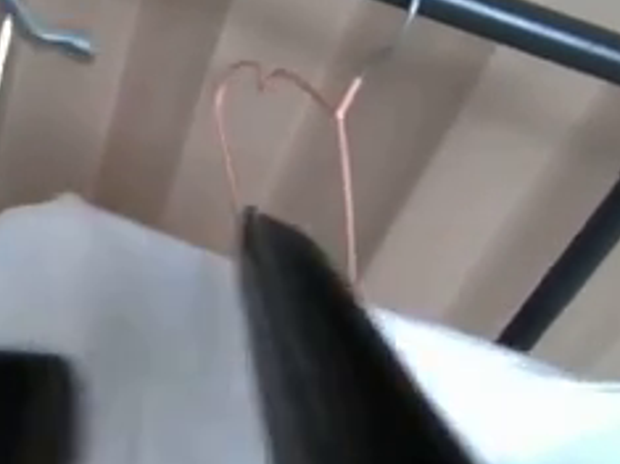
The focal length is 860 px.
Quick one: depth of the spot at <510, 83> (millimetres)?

around 758 mm

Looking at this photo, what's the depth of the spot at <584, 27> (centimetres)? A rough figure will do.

around 45 cm

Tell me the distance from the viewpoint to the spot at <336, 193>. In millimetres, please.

around 834 mm

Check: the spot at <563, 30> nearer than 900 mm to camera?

yes

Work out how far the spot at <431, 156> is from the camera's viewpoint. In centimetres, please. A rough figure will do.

around 80 cm

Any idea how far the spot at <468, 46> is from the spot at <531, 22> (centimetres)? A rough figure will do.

around 31 cm

